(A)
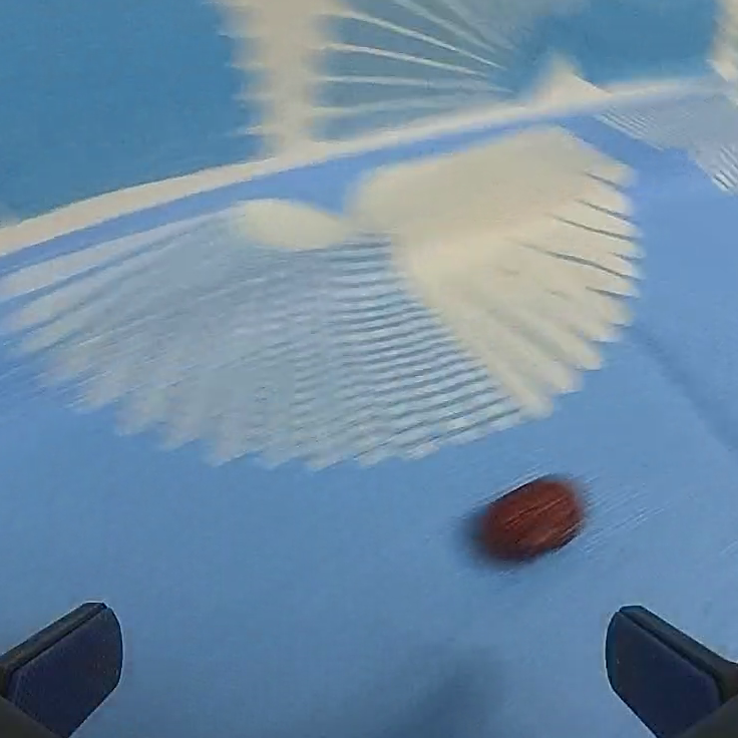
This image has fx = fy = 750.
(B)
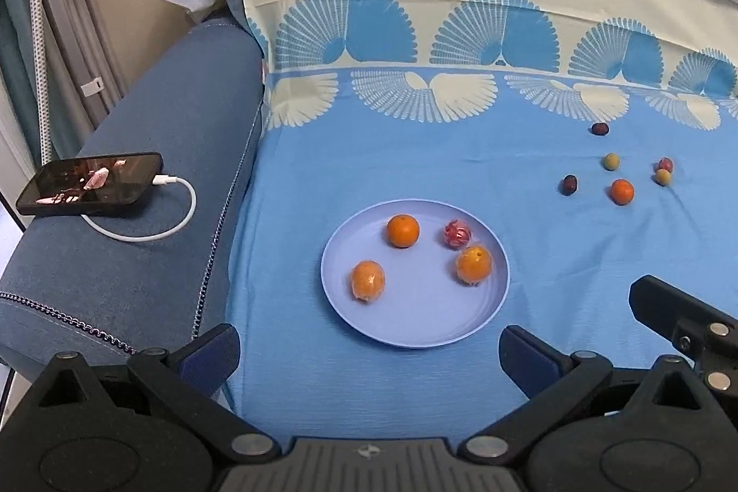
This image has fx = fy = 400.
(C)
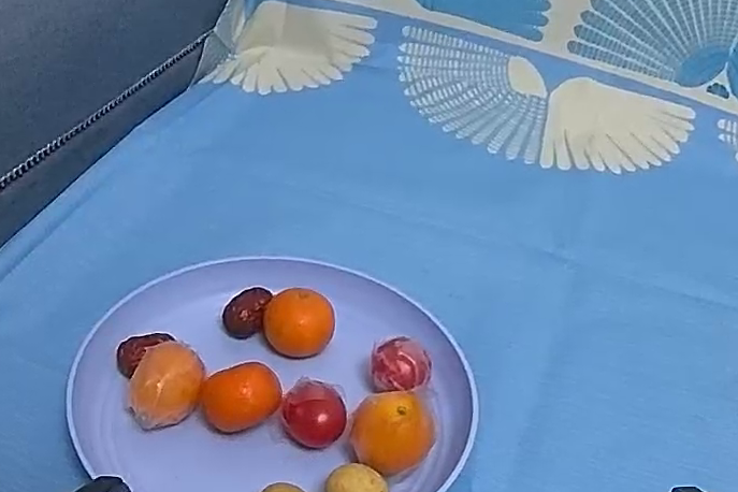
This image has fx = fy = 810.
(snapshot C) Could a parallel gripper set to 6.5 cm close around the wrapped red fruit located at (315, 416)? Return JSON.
{"estimate": true}
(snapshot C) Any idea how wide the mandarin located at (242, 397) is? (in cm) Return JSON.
{"estimate_cm": 4.1}
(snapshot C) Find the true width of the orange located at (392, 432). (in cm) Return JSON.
{"estimate_cm": 3.9}
